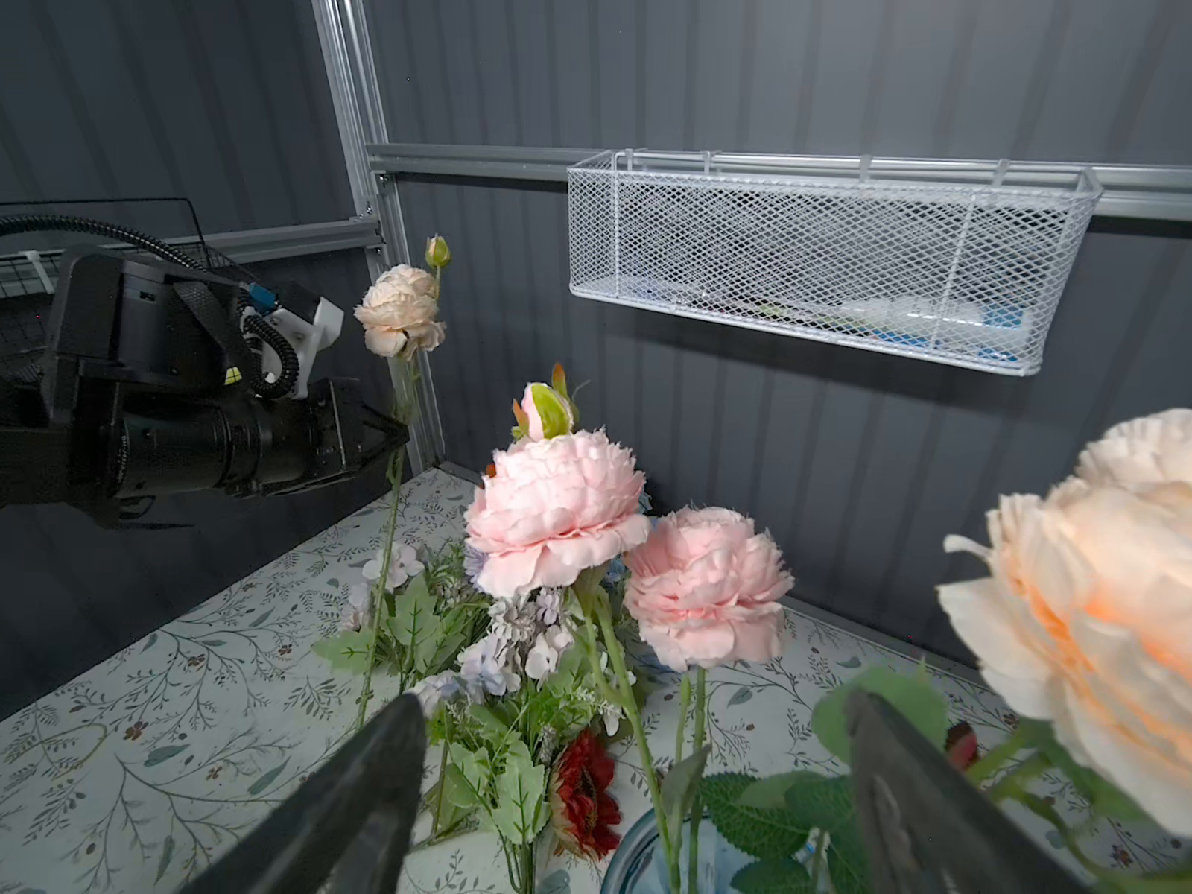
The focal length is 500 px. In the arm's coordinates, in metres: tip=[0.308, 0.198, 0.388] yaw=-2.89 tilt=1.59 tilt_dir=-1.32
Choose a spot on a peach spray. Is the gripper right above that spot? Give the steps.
Peach spray: pixel (1153, 659)
Going straight down, the gripper lands: below the picture
Error right in the picture ≈ 0.096 m
Error up in the picture ≈ 0.002 m
Picture right, in the arm's axes = (cos(yaw), sin(yaw)) = (cos(-2.89), sin(-2.89)) = (-0.969, -0.249)
Picture up, in the arm's axes = (-sin(yaw), cos(yaw)) = (0.249, -0.969)
Move = error right × picture right + error up × picture up = 0.096 × (-0.969, -0.249) + 0.002 × (0.249, -0.969) = (-0.093, -0.026) m
Target = tip + move = (0.308, 0.198) + (-0.093, -0.026) = (0.215, 0.172) m
Length of the move = √((-0.093)² + (-0.026)²) = 0.097 m
Lined up (within 0.02 m)? 0.097 ≥ 0.02, so no
